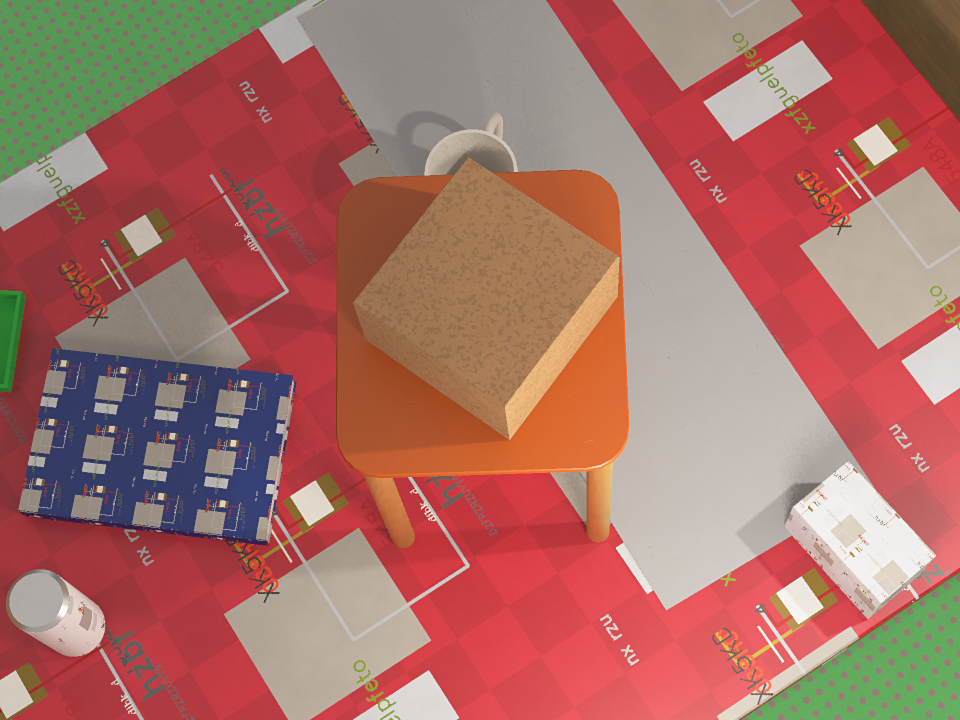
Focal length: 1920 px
Depth of the can @ (55, 613) from the viewer?
a. 2.22 m
b. 1.58 m
b
Check: the book @ (159, 446) nearer than 4 m to camera?
a. Yes
b. No
a
Tell me how far it is between the book @ (159, 446) and the can @ (55, 613).
a. 0.21 m
b. 0.33 m
a
How far back from the lens is the box @ (488, 297)?
a. 1.36 m
b. 0.71 m
a
